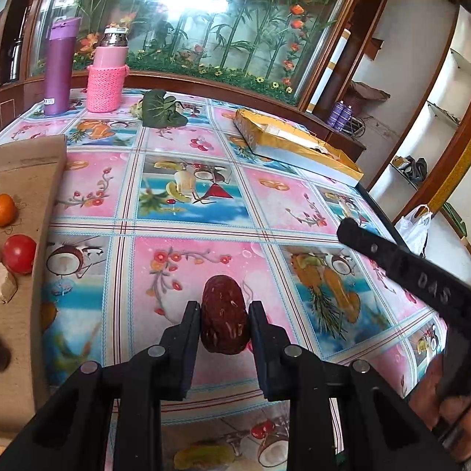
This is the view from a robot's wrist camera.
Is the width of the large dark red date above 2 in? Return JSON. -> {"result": false}
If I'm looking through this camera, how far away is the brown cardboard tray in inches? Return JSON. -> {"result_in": 4.7}
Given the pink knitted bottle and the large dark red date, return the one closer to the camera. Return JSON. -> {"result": "large dark red date"}
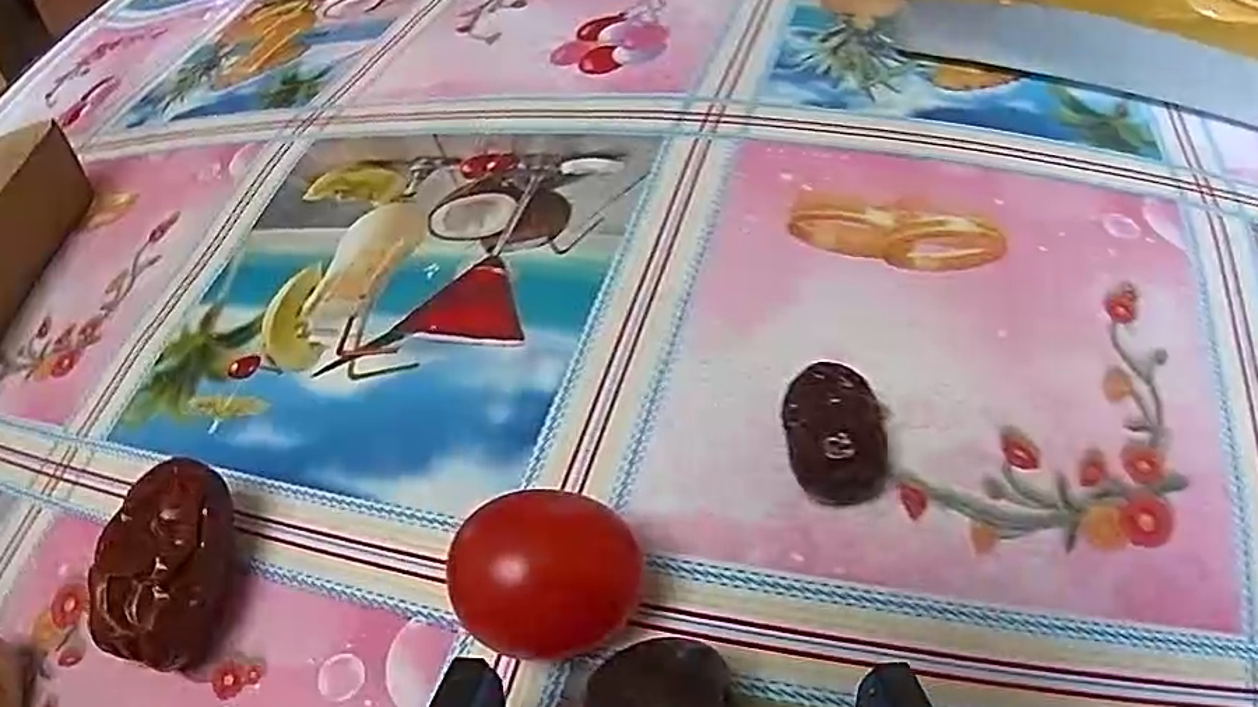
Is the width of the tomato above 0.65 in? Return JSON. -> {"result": true}
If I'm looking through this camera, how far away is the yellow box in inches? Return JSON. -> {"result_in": 7.4}
